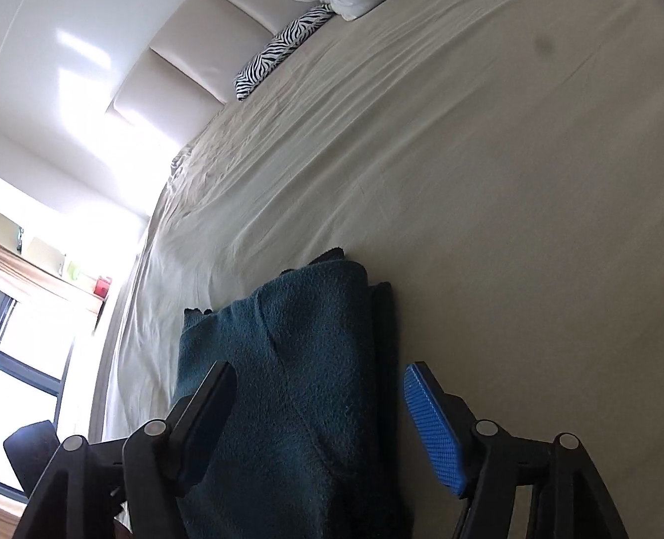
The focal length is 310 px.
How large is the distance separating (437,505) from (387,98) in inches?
17.74

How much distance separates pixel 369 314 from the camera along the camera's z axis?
0.222 meters

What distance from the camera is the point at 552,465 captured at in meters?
0.056

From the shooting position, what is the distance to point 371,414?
0.174 m

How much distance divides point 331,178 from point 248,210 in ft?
0.672

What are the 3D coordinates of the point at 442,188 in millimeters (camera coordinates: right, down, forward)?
(94, -70, 245)

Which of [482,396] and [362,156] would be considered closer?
[482,396]

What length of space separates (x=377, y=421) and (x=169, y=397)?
1.220ft

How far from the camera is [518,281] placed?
0.168 meters

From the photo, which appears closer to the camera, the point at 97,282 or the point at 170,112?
the point at 170,112

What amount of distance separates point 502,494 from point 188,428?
3.35 inches

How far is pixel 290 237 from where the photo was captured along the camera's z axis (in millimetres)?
369

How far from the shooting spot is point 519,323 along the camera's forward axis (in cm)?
15.7

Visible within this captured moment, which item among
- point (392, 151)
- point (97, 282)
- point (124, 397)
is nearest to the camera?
point (392, 151)

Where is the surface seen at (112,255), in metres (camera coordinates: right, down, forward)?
(-1.735, -0.132, 1.983)

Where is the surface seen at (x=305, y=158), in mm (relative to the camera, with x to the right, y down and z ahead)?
(-40, -173, 457)

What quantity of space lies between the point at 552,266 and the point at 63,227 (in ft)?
8.880

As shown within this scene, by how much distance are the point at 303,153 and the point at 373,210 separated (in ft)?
0.801

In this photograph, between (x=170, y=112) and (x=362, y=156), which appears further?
(x=170, y=112)

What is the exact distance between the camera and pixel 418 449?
0.158m

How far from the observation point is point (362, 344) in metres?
0.201

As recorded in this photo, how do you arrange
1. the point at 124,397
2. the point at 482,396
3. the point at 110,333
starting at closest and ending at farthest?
the point at 482,396 < the point at 124,397 < the point at 110,333

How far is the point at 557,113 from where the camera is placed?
0.610ft
